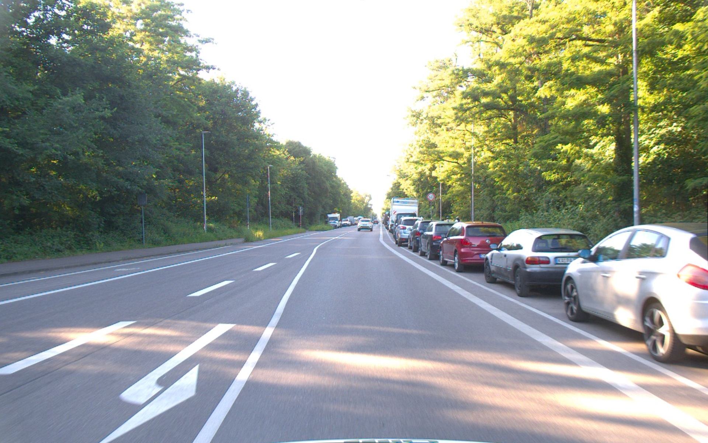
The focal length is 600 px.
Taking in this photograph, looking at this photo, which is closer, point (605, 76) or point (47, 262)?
point (605, 76)

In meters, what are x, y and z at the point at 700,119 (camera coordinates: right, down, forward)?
(8.67, -2.38, 15.13)

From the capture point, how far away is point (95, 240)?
31.1m

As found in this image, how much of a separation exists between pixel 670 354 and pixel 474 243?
10.8 meters

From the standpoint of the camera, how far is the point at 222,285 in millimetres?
13842

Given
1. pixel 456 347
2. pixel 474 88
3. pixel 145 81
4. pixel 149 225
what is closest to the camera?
pixel 456 347

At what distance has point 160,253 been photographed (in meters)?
30.6

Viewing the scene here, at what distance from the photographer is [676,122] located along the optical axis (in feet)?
68.0

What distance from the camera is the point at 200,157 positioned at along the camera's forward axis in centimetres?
5177

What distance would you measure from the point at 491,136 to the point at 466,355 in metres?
34.1

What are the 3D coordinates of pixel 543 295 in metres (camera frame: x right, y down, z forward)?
(3.72, 1.50, 12.06)

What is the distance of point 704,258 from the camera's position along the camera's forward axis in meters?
6.34

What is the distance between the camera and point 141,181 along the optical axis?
1223 inches

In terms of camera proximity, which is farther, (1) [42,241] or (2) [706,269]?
(1) [42,241]

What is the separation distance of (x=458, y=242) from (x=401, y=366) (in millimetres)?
11513

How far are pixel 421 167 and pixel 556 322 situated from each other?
177ft

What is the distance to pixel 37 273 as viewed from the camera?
67.6 ft

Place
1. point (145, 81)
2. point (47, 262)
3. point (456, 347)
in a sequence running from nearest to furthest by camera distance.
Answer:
1. point (456, 347)
2. point (47, 262)
3. point (145, 81)

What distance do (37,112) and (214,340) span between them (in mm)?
22667

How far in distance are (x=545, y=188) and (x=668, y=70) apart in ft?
42.8

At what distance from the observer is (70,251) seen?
1163 inches

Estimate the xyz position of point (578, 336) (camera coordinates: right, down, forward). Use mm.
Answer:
(2918, 1511, 7939)

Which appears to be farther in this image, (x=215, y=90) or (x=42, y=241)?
(x=215, y=90)
